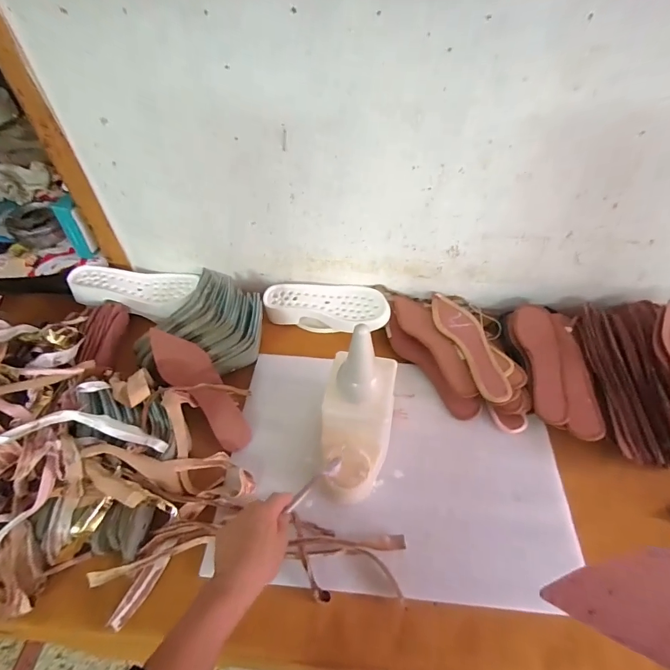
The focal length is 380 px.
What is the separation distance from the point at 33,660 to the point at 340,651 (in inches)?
40.14

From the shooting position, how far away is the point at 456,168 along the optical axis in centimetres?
60.3

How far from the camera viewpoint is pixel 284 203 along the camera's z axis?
690mm

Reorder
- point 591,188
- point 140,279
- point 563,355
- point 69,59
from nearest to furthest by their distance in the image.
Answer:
point 69,59 < point 591,188 < point 563,355 < point 140,279

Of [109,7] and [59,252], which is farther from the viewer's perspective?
[59,252]

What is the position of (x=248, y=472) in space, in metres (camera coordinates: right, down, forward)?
(-0.134, 0.213, 0.596)

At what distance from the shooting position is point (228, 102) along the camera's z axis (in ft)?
1.85

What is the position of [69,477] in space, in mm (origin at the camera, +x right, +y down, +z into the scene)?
(-344, 185, 498)

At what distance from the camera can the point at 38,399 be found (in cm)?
55.4

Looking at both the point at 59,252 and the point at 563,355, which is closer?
the point at 563,355

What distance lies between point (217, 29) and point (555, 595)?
0.70m

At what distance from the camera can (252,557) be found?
0.38 metres

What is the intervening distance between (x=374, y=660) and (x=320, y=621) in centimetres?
7.7

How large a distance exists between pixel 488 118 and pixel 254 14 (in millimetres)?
340

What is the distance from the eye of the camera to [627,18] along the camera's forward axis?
0.45 metres

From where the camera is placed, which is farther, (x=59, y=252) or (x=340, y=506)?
(x=59, y=252)

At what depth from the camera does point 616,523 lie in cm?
57.6

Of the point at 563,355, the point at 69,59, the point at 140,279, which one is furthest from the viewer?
the point at 140,279

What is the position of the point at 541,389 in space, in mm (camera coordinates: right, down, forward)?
(345, 91, 641)

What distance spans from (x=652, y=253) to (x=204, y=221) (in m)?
0.82

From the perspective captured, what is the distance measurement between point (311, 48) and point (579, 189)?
461mm

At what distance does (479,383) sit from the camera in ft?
2.13

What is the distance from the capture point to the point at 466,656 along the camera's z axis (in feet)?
1.51
